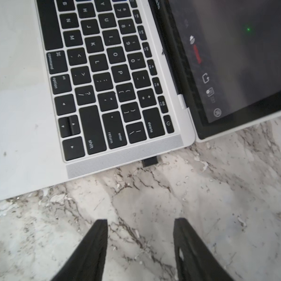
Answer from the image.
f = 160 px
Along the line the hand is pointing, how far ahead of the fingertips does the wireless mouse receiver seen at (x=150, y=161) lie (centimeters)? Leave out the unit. 5.5
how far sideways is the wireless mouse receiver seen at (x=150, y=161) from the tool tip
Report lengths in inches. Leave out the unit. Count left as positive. -0.5
